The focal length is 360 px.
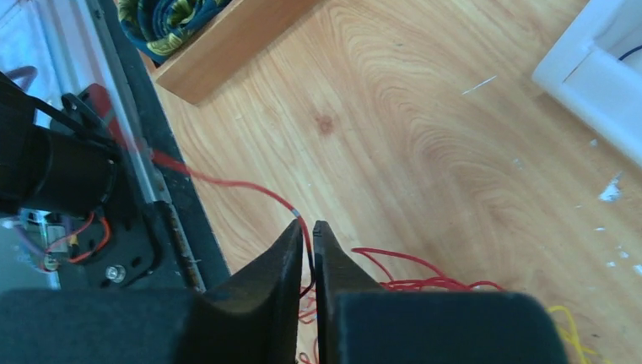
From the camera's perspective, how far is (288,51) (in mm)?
287

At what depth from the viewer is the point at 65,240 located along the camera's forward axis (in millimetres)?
326

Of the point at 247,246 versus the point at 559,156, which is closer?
the point at 559,156

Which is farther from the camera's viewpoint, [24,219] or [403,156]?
[24,219]

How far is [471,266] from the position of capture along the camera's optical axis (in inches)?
8.14

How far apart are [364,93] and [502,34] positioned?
95mm

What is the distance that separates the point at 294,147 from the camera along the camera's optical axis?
10.50 inches

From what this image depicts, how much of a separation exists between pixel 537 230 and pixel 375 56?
15.4 centimetres

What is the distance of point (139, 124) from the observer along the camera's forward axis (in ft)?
1.143

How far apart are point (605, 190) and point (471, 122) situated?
80 millimetres

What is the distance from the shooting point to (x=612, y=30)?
175mm

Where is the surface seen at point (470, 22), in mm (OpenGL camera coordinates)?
(99, 106, -239)

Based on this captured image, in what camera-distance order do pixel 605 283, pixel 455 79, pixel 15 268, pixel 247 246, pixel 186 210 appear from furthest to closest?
1. pixel 15 268
2. pixel 186 210
3. pixel 247 246
4. pixel 455 79
5. pixel 605 283

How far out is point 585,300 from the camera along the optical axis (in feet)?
0.604

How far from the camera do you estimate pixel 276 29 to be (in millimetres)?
287

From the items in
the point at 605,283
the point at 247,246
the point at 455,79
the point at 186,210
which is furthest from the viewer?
the point at 186,210

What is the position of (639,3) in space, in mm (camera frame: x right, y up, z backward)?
(145, 81, -163)

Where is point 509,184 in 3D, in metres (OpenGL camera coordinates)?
(0.110, -0.001, -0.209)

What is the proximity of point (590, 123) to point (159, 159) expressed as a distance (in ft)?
1.040

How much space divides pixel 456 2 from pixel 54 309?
0.277 metres

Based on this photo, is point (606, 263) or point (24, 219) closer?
point (606, 263)

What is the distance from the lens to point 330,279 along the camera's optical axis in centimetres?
8.5

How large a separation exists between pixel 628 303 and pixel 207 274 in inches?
10.38
